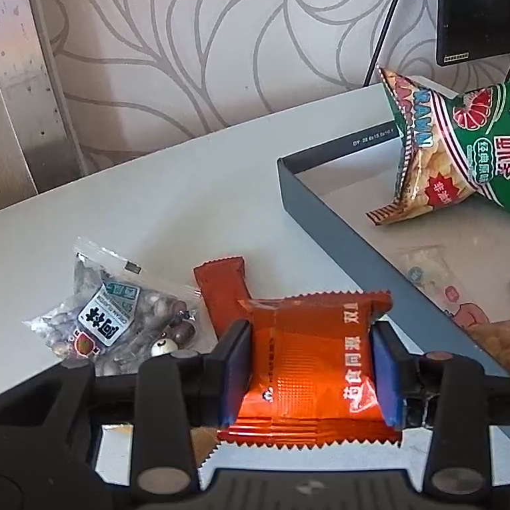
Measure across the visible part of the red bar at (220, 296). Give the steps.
Physical size ≈ 2.6 cm
Edges: (205, 303), (246, 287)
Size in the image = √((246 - 205)² + (303 - 287)²) = 44 px
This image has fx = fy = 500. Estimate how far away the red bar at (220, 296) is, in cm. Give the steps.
Depth = focal length × physical size / size in the image = 500 × 2.6 / 44 = 29.5 cm
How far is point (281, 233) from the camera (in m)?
0.34
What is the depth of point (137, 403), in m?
0.08
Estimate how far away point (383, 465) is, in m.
0.20
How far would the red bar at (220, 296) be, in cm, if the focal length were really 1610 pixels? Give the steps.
Depth = focal length × physical size / size in the image = 1610 × 2.6 / 44 = 95.1 cm
